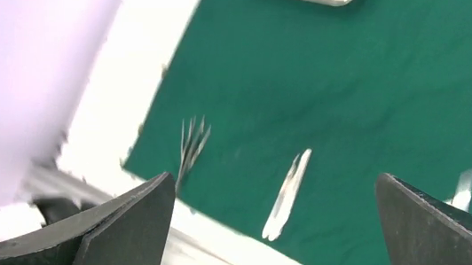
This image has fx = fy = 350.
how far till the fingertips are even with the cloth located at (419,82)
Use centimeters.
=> 27.4
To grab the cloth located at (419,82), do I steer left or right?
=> right
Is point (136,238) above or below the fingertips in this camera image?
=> below
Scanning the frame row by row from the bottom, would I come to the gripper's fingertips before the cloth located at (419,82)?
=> yes
